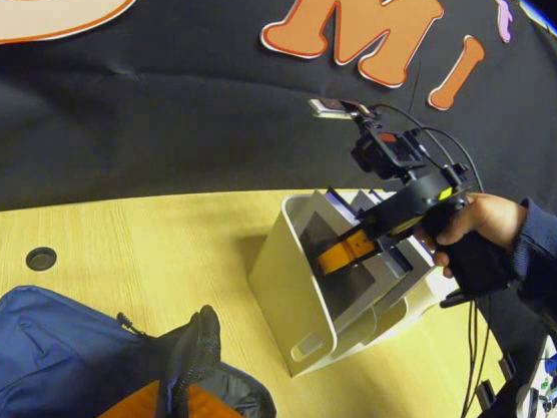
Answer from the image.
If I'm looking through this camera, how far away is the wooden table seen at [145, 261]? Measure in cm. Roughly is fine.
Roughly 52 cm from the viewpoint.
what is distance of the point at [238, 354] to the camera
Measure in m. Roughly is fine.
Depth: 0.44 m.
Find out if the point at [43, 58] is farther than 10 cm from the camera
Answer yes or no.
Yes.
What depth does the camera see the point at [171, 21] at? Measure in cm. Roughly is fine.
I'd say 35 cm.
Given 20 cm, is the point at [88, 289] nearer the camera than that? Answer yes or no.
No.
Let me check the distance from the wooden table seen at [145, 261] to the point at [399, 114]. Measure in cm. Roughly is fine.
That's roughly 64 cm.
